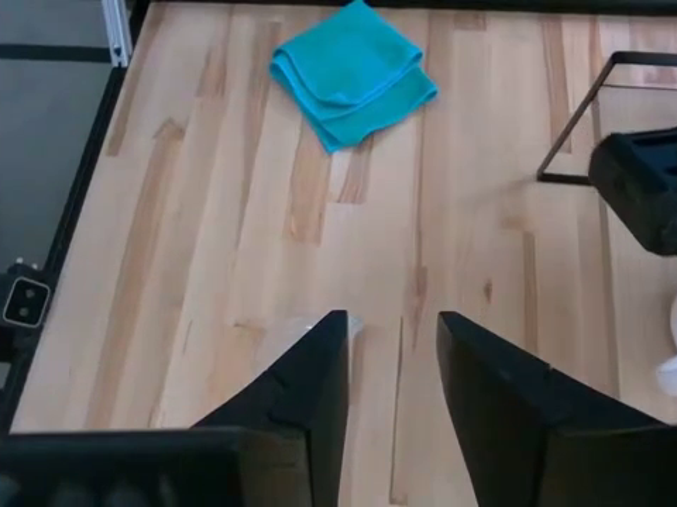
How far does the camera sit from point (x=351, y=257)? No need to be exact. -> 48 cm.
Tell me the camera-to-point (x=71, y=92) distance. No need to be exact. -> 165 cm.
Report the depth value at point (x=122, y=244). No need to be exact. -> 50 cm.
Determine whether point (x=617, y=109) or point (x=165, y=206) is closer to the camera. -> Point (x=617, y=109).
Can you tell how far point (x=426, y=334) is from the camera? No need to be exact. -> 44 cm.
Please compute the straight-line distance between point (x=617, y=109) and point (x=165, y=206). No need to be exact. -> 45 cm.
